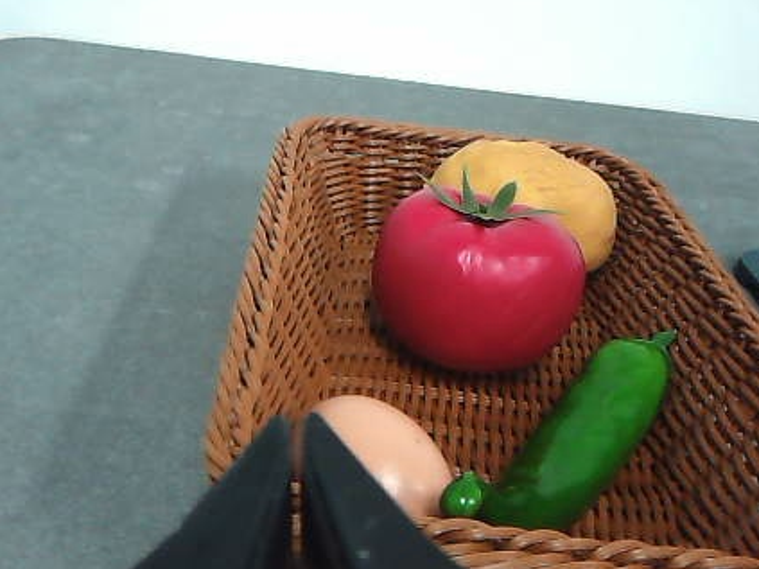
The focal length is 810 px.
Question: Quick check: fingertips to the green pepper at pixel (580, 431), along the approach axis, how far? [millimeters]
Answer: It's 139 mm.

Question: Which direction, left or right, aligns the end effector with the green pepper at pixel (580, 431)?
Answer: Easy: right.

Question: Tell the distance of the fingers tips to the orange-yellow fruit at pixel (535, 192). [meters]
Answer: Close to 0.290 m.

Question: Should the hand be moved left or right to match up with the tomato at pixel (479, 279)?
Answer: From what I can see, right.

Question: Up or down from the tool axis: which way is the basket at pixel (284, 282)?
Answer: For pointing at the basket at pixel (284, 282), the required vertical shift in gripper coordinates is down.

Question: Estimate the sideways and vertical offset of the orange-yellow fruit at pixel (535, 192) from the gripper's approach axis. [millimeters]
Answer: Go 112 mm to the right and 42 mm down.

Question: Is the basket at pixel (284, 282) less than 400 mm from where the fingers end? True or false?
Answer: true

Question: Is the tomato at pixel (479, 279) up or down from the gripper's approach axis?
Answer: For pointing at the tomato at pixel (479, 279), the required vertical shift in the gripper's own frame is down.

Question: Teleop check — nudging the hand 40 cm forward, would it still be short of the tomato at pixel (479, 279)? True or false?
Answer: false

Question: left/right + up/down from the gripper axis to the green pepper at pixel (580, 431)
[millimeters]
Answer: The in-plane displacement from the gripper axis to the green pepper at pixel (580, 431) amounts to 98 mm to the right and 91 mm down.

